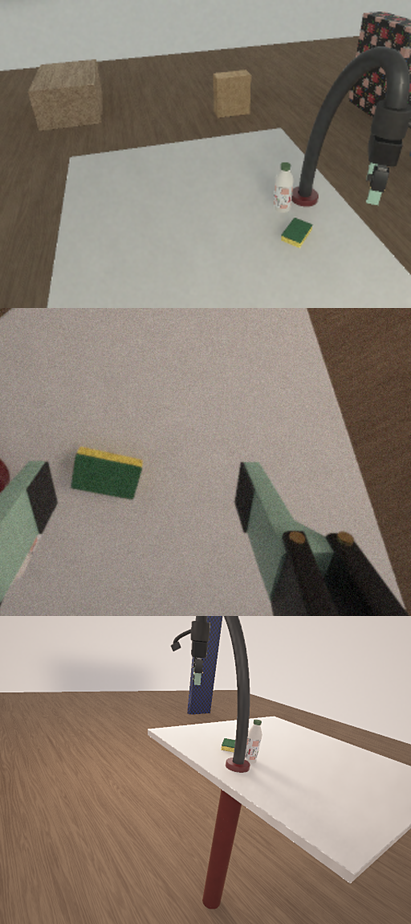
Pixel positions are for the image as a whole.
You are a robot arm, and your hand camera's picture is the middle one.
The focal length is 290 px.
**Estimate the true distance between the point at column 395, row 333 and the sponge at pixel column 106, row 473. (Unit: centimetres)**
Approximately 121.6 centimetres

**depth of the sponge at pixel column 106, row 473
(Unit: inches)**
Approximately 15.2 inches

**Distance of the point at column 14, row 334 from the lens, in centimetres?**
Approximately 29.7 centimetres

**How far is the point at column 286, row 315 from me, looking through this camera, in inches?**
Approximately 13.1 inches

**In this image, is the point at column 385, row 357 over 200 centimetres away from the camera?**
No

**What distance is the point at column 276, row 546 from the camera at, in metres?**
Approximately 0.096 metres

